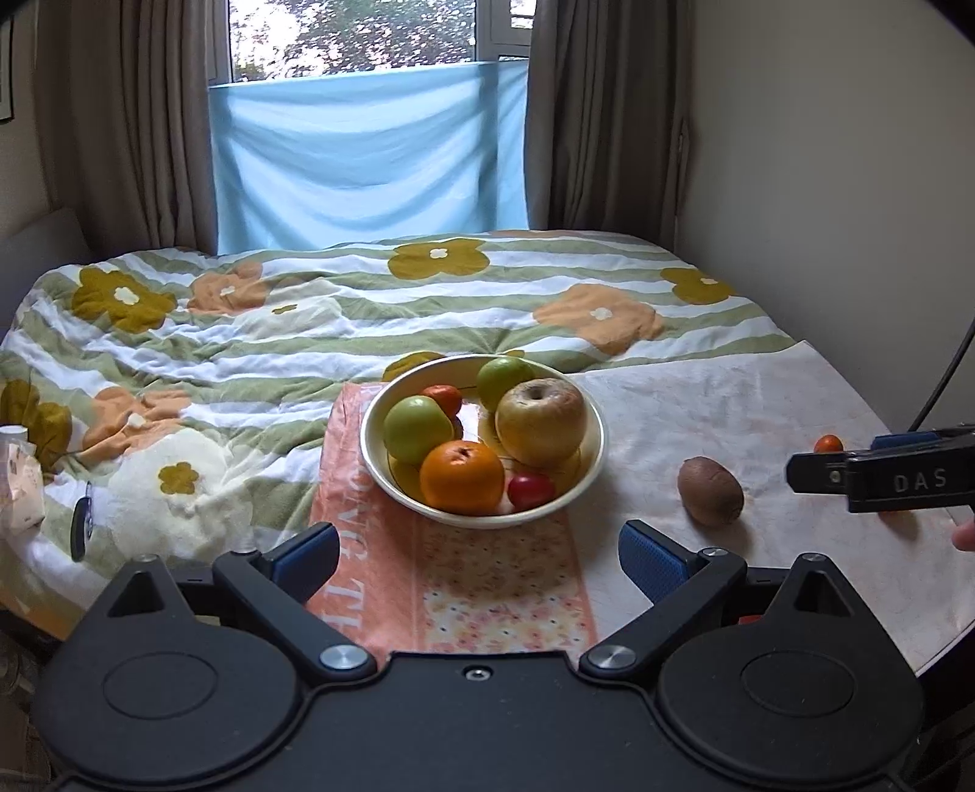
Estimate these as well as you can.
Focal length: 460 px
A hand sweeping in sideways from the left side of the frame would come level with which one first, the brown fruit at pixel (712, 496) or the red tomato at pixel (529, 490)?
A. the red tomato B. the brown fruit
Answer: A
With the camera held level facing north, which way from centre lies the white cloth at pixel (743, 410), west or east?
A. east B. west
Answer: A
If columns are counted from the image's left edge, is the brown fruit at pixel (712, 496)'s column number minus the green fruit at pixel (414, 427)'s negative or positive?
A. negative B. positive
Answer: B
